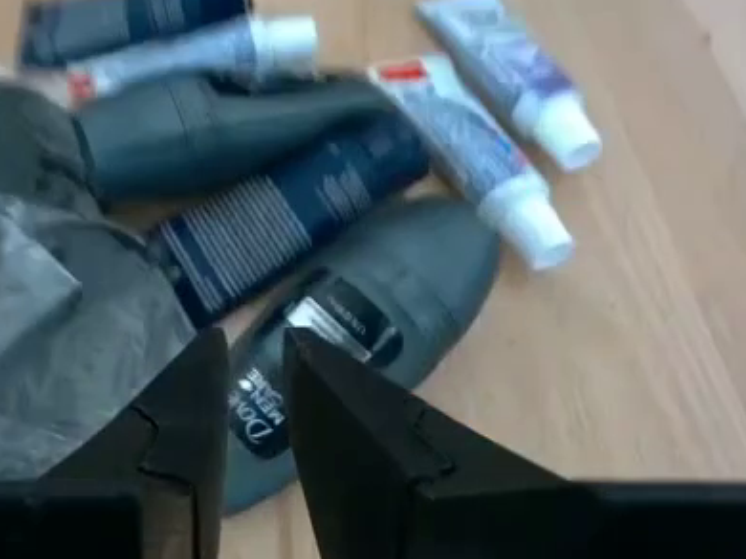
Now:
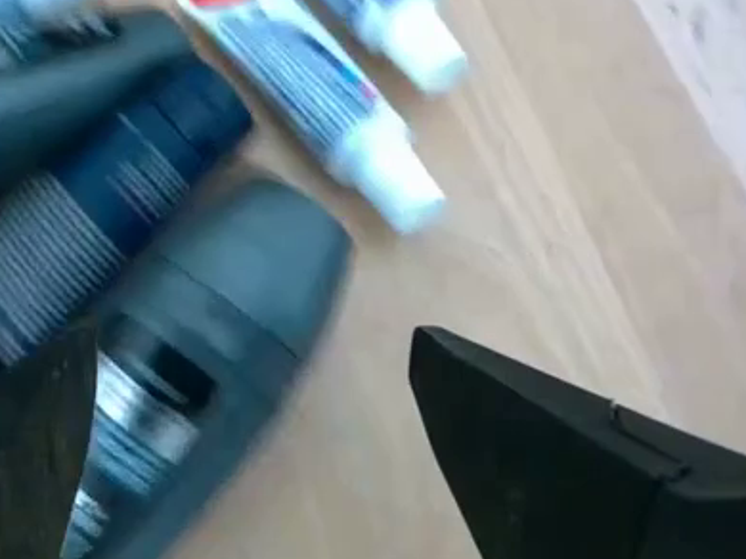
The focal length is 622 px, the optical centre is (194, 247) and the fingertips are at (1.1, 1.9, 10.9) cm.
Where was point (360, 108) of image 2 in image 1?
[510, 169]
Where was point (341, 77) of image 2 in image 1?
[496, 145]
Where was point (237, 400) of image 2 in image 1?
[410, 341]
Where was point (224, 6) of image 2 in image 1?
[406, 83]
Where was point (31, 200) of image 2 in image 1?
[248, 192]
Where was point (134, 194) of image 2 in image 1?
[330, 198]
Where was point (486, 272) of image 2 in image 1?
[605, 318]
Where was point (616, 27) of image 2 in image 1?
[735, 147]
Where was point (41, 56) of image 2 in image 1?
[278, 91]
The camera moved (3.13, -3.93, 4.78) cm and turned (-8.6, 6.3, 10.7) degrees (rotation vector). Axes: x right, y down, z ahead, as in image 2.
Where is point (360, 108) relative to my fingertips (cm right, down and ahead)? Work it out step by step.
In image 1: (510, 169)
Lens distortion: small
With the camera's turn undone = (510, 169) rotated by (8.6, -6.3, -10.7) degrees = (410, 27)
Parallax in y = 27 - 108 = -81 px
Pixels from centre = 27 - 247 = -220 px
Depth = (focal length * move down - pixels from centre * move ahead) / parallax = (622 * (-3.93) - (-220) * 4.78) / (-81) = (-2444.46 - (-1051.6)) / (-81) = -1392.86 / (-81) = 17.2 cm
Right of the camera = (x - centre x) * depth / focal length = (360 - 194) * 17.2 / 622 = 4.6 cm
Down from the camera = (y - centre y) * depth / focal length = (108 - 247) * 17.2 / 622 = -3.8 cm
Offset = (right, down, depth) - fingertips = (4.6, -3.8, 17.2) - (1.1, 1.9, 10.9) = (3.5, -5.7, 6.3) cm
Between the fingers? no
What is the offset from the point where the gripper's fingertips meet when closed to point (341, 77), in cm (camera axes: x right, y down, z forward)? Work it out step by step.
In image 1: (496, 145)
Lens distortion: small
With the camera's turn undone = (496, 145) rotated by (8.6, -6.3, -10.7) degrees = (394, 4)
Parallax in y = 4 - 77 = -73 px
Pixels from centre = 4 - 247 = -243 px
Depth = (focal length * move down - pixels from centre * move ahead) / parallax = (622 * (-3.93) - (-243) * 4.78) / (-73) = (-2444.46 - (-1161.54)) / (-73) = -1282.92 / (-73) = 17.6 cm
Right of the camera = (x - centre x) * depth / focal length = (341 - 194) * 17.6 / 622 = 4.2 cm
Down from the camera = (y - centre y) * depth / focal length = (77 - 247) * 17.6 / 622 = -4.8 cm
Offset = (right, down, depth) - fingertips = (4.2, -4.8, 17.6) - (1.1, 1.9, 10.9) = (3.1, -6.7, 6.7) cm
Between the fingers? no
